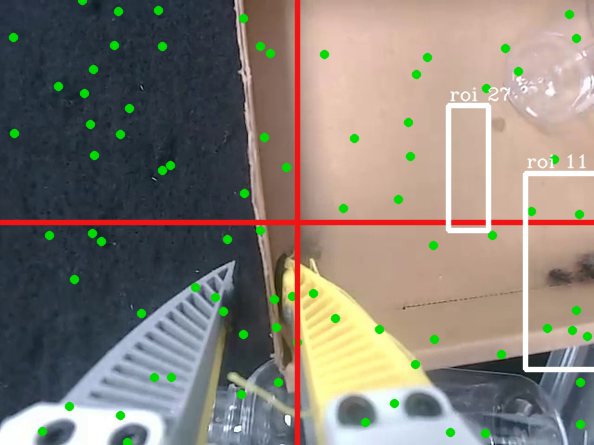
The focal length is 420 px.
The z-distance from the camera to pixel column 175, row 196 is 160 mm.
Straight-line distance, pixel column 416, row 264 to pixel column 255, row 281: 62 mm.
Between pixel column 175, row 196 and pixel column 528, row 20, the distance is 163 mm.
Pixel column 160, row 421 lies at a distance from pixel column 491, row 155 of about 156 mm.
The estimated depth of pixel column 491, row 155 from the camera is 172 mm.
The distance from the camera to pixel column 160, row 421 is 72 mm.
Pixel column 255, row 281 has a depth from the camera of 158 mm.
